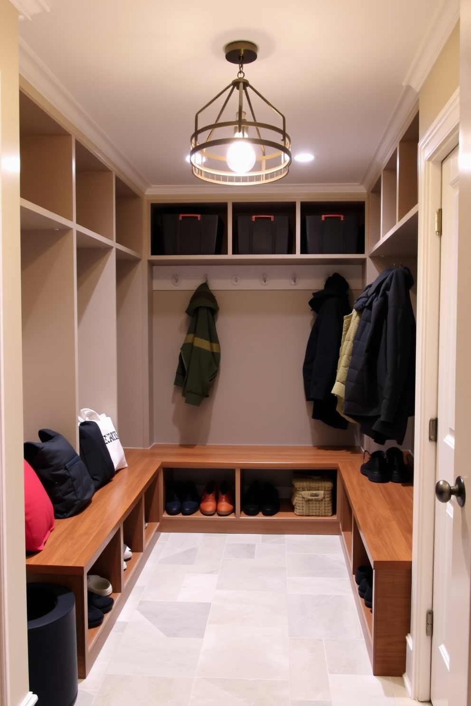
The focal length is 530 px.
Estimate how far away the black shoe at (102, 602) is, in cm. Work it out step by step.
Edge pixels: (87, 599), (113, 605)
True span parallel to the image plane ≈ 12.4 cm
Span in pixels = √((113 - 87)² + (605 - 599)²) = 27 px
Distance from the camera = focal length · true span / span in pixels = 530 · 12.4 / 27 = 243.4 cm
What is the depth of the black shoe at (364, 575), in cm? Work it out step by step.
Edge pixels: (359, 566), (359, 584)
True span parallel to the image plane ≈ 9.6 cm
Span in pixels = 584 - 566 = 18 px
Distance from the camera = focal length · true span / span in pixels = 530 · 9.6 / 18 = 282.7 cm
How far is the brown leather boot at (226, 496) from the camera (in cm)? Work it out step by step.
Edge pixels: (225, 481), (225, 516)
True span parallel to the image plane ≈ 25.2 cm
Span in pixels = 516 - 481 = 35 px
Distance from the camera = focal length · true span / span in pixels = 530 · 25.2 / 35 = 381.6 cm
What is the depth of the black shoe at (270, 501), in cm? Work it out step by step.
Edge pixels: (269, 482), (268, 516)
True span parallel to the image plane ≈ 24.6 cm
Span in pixels = √((269 - 268)² + (516 - 482)²) = 34 px
Distance from the camera = focal length · true span / span in pixels = 530 · 24.6 / 34 = 383.5 cm
